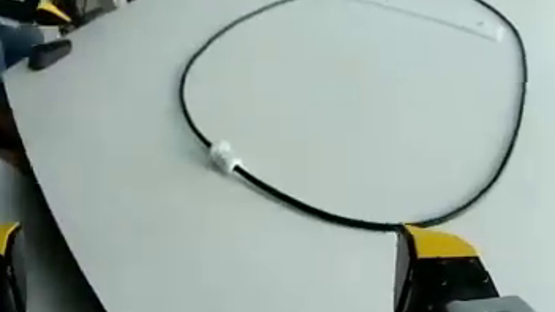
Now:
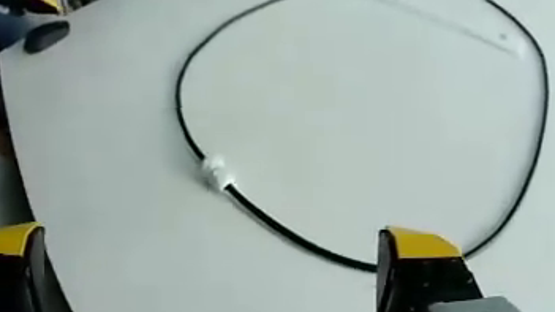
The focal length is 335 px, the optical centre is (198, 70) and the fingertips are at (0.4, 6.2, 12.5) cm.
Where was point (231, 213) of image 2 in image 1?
[241, 191]
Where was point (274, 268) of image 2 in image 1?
[284, 237]
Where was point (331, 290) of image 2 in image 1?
[341, 254]
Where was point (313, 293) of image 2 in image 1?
[323, 257]
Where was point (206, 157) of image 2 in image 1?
[213, 144]
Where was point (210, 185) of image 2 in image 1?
[218, 168]
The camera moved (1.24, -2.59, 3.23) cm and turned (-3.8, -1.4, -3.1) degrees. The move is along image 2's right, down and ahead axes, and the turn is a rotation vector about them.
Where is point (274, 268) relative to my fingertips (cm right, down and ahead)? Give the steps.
In image 1: (284, 237)
Lens distortion: too large to triangulate
Depth ≈ 20.8 cm
Right of the camera ≈ 5.5 cm
Down from the camera ≈ 14.3 cm
From the fingertips = (right, down, depth) - fingertips = (5.5, 14.3, 20.8) - (0.4, 6.2, 12.5) = (5.1, 8.1, 8.3) cm
Would closing now pinch that exact spot? no
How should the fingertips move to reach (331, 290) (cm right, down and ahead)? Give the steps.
In image 1: (341, 254)
Lens distortion: too large to triangulate
Depth ≈ 18.3 cm
Right of the camera ≈ 9.2 cm
Down from the camera ≈ 15.3 cm
From the fingertips = (right, down, depth) - fingertips = (9.2, 15.3, 18.3) - (0.4, 6.2, 12.5) = (8.8, 9.1, 5.8) cm
Would closing now pinch that exact spot? no
